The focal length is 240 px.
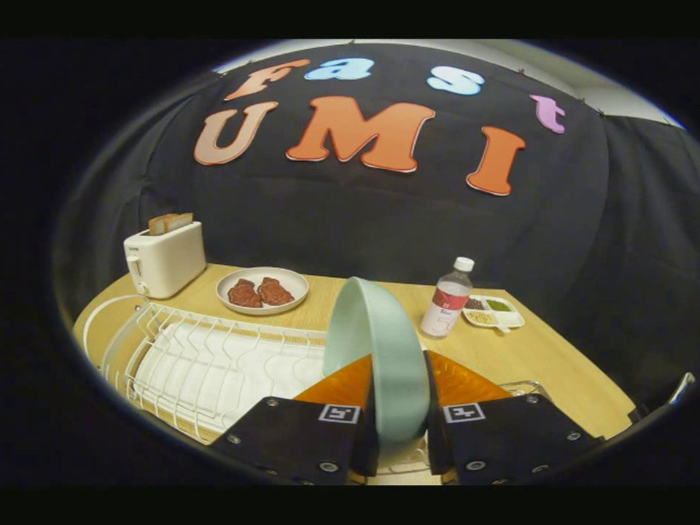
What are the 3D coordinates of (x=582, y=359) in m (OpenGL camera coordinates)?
(0.544, -0.268, -0.316)

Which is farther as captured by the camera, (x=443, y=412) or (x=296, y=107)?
(x=296, y=107)

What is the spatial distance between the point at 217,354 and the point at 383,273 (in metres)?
0.50

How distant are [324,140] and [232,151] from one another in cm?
27.4

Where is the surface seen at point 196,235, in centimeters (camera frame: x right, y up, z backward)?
(-37.9, 7.7, -49.2)

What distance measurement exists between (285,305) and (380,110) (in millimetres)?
587

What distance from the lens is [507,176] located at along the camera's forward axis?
546 mm

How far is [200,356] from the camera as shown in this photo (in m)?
0.28

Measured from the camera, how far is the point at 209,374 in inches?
10.15

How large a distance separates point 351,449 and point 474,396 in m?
0.06

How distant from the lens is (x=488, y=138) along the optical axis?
507 millimetres

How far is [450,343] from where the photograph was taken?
0.40m

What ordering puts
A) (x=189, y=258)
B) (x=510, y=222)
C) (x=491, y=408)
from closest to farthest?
(x=491, y=408) < (x=189, y=258) < (x=510, y=222)

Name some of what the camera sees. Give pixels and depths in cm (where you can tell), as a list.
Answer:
- wooden table (542, 364): 32.2 cm
- white toaster (164, 259)
- pale green plate (370, 343)
- small bottle (448, 299): 37.9 cm
- white wire dish rack (206, 357)
- divided snack dish (495, 312): 51.1 cm

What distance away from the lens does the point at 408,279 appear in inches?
26.90

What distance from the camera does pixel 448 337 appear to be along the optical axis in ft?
1.38

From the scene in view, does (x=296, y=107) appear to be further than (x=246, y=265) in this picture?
No

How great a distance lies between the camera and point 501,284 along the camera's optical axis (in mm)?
674
